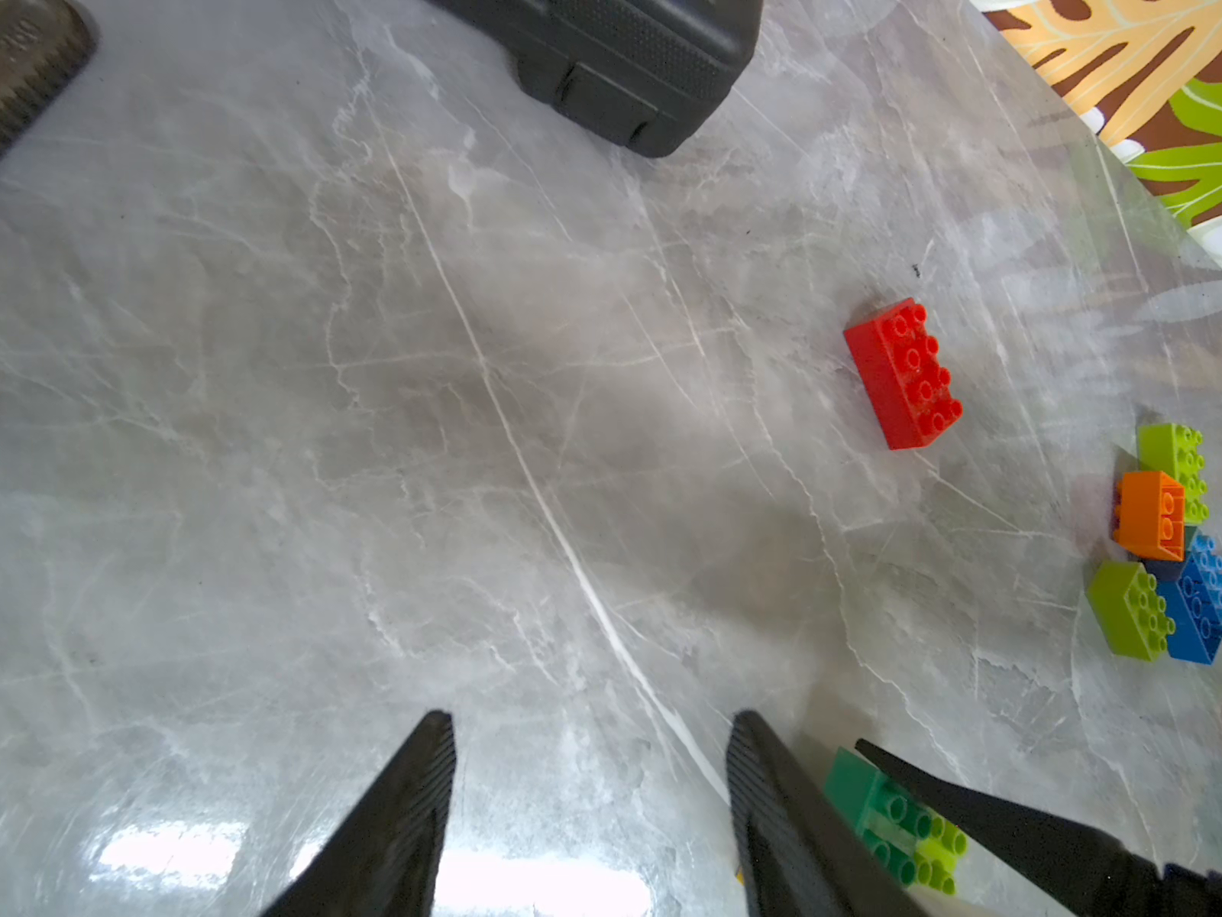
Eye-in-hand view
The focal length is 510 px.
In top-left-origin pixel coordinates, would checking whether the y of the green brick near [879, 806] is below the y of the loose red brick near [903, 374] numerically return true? no
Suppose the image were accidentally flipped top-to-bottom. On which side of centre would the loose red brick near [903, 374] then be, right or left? right
